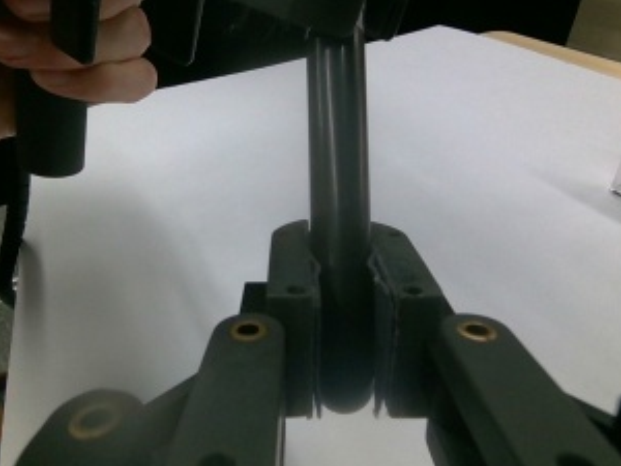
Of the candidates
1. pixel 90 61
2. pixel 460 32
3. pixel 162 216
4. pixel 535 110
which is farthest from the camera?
pixel 460 32

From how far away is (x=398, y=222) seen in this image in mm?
270

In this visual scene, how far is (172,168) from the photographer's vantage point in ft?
1.116

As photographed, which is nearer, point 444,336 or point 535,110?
point 444,336

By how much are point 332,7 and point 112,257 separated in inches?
8.86

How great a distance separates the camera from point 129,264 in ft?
0.840

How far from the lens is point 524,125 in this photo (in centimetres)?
35.3

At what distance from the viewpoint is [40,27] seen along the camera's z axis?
0.419 feet

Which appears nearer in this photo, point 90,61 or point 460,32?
point 90,61

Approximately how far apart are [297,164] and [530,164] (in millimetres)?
161

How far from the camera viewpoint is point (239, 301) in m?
0.228

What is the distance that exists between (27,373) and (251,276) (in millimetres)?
113

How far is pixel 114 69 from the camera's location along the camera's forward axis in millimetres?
144

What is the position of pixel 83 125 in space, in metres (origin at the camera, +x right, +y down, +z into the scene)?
(-0.083, -0.039, 0.160)

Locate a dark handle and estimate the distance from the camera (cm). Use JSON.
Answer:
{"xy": [338, 139], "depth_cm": 7.8}

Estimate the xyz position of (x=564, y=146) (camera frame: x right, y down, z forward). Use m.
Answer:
(0.180, -0.062, 0.325)

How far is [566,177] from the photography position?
0.294m

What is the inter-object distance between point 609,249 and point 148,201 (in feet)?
0.913
